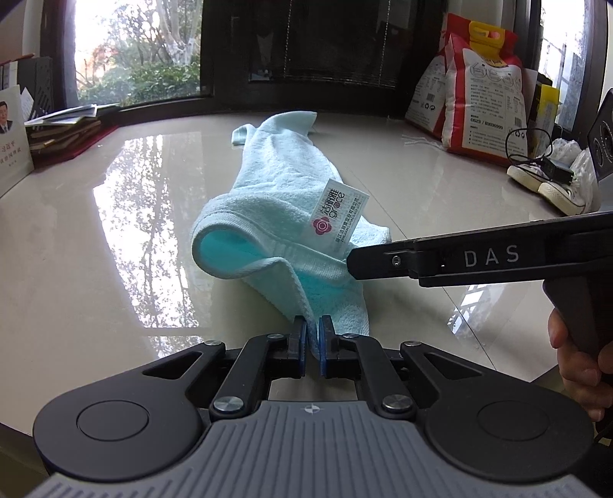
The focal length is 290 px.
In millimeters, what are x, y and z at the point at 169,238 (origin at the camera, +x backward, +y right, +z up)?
(-242, -136, 12)

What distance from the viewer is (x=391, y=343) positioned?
6.62 inches

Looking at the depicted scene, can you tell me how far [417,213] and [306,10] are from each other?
0.747m

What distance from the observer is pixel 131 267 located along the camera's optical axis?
20.4 centimetres

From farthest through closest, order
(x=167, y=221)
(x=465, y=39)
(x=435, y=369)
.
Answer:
(x=465, y=39) → (x=167, y=221) → (x=435, y=369)

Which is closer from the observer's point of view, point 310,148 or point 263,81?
point 310,148

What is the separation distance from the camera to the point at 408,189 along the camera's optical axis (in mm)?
374

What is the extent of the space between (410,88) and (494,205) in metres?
0.656

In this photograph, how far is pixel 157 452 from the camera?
39mm

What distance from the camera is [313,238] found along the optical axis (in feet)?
0.569

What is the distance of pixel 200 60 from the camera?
25.90 inches

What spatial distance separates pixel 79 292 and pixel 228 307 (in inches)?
5.28

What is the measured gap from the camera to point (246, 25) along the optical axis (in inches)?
23.71

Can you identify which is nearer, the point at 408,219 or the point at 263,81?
the point at 408,219

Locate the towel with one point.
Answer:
(284,191)

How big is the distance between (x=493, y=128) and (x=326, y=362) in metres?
0.638

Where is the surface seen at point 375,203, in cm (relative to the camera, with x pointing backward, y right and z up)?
(-32.6, 6.9, 5.6)

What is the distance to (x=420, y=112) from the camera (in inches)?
27.73
